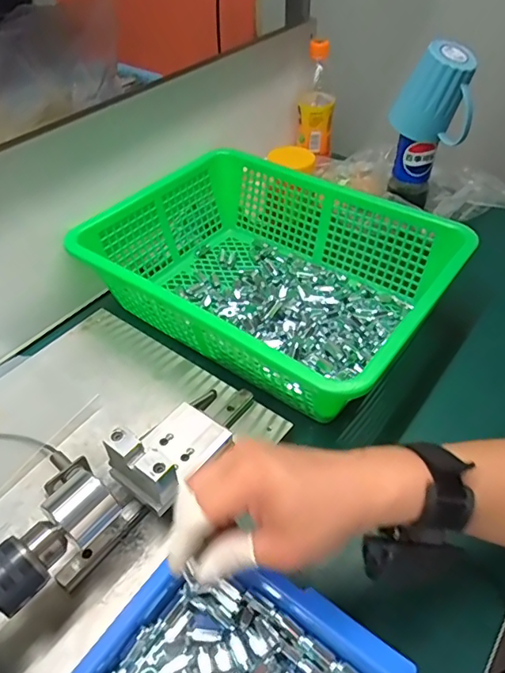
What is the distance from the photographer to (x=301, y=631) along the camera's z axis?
38.0 centimetres

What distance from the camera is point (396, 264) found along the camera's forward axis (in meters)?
0.655

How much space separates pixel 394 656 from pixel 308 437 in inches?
8.95

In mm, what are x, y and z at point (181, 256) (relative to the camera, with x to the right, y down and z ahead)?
(-103, -116, 739)

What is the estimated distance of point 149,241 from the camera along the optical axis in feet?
2.271

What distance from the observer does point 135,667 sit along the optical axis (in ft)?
1.195

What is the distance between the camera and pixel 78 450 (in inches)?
19.30

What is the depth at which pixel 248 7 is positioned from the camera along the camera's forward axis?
142.6 cm

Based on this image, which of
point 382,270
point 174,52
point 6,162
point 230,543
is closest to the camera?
point 230,543

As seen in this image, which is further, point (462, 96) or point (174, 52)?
point (174, 52)

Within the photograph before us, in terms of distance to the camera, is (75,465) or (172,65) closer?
(75,465)

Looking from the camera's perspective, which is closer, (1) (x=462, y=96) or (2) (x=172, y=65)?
(1) (x=462, y=96)

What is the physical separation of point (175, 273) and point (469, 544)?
0.503 meters

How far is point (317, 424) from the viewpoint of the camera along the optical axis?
539 mm

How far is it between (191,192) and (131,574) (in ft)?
1.675

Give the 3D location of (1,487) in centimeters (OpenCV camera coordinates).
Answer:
(-23.0, 13.8, 46.4)

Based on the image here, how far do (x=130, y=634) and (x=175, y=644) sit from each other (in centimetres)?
3.4

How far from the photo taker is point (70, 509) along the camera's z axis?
1.151 feet

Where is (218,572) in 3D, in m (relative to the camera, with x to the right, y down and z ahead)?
(-0.023, 0.155, 0.334)

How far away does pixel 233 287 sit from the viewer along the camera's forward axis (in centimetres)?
69.1

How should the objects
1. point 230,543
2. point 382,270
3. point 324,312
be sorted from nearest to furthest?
1. point 230,543
2. point 324,312
3. point 382,270

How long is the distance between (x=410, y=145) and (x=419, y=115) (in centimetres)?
4.1

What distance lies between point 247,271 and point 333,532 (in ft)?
1.485
